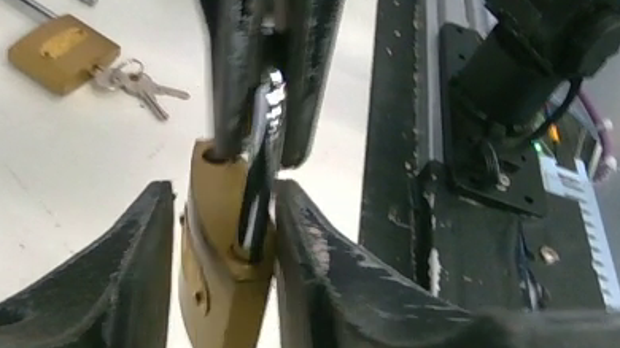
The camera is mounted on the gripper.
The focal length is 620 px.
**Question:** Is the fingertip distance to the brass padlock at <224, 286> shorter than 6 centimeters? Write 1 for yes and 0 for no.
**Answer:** 1

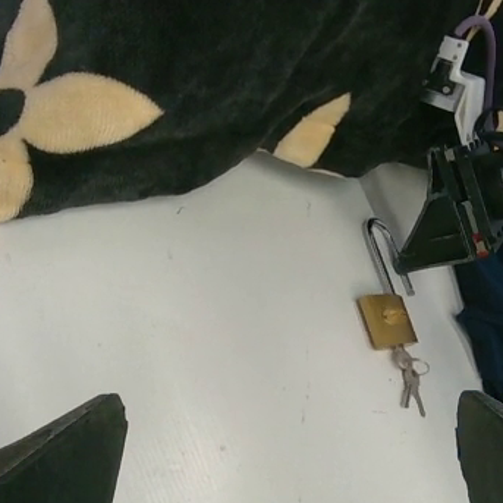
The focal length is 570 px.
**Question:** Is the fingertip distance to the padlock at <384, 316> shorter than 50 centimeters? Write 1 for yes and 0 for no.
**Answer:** 1

